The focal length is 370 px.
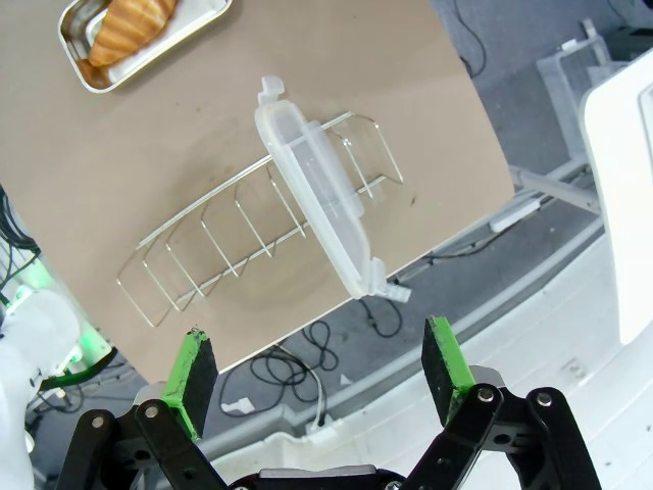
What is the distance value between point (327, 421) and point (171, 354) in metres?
1.336

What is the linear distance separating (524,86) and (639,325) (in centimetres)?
107.9

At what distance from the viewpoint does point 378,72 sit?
0.389 meters

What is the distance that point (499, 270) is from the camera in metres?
1.485

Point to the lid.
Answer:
(317, 199)

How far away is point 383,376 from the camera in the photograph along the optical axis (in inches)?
61.23

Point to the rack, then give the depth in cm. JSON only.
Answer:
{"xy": [205, 250], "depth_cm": 43.0}

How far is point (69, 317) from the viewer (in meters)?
0.553

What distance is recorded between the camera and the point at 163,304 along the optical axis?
44.3 centimetres

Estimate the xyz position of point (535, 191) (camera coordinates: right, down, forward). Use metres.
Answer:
(0.852, -0.244, 1.368)

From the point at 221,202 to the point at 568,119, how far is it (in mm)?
1537

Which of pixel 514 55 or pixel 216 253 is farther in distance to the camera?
pixel 514 55

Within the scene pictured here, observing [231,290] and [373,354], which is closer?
[231,290]

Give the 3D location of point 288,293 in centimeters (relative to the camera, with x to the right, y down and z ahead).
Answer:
(-5.2, 5.4, 45.3)

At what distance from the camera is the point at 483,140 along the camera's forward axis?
41.7 cm

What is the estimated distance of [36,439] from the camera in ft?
4.836

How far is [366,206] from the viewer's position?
431mm

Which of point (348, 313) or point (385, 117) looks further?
point (348, 313)

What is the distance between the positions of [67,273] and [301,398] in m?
1.364
